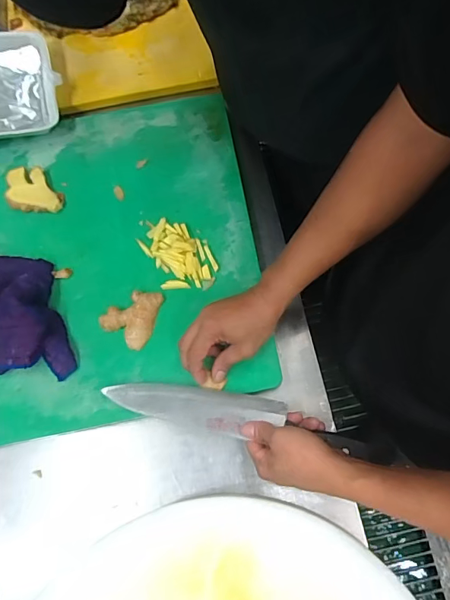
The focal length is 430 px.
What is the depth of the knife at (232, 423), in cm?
47.7
